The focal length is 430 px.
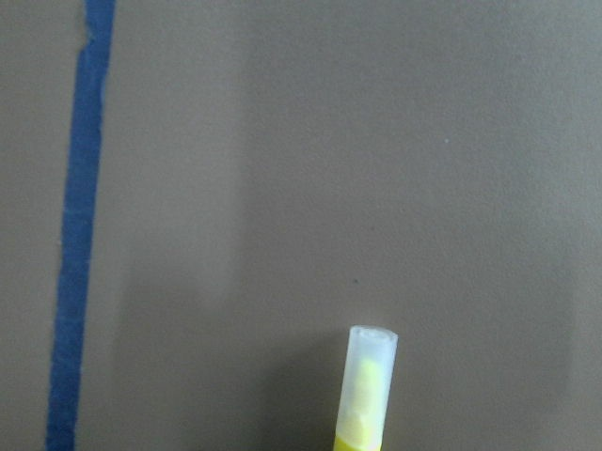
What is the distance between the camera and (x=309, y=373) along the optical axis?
0.495ft

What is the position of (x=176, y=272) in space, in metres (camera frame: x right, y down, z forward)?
(-0.042, 0.016, 0.146)

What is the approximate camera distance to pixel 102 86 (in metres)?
0.140

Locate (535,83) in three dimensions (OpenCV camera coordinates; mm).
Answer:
(79, -48, 146)

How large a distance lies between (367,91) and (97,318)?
0.118 metres

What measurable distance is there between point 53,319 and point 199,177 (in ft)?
0.225

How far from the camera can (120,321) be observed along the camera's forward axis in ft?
0.480

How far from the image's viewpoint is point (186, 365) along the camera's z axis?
0.487ft

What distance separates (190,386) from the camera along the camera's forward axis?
14.9cm

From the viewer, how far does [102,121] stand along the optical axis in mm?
141

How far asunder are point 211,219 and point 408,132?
72 mm

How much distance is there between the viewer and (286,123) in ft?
0.470

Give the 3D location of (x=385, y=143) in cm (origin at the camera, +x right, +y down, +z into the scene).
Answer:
(2.8, -2.7, 14.5)

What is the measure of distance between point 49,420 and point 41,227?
66 millimetres

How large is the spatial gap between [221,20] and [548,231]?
0.131 metres

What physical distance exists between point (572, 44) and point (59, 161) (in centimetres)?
17.4

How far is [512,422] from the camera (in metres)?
0.156

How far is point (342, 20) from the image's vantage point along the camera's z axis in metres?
0.142
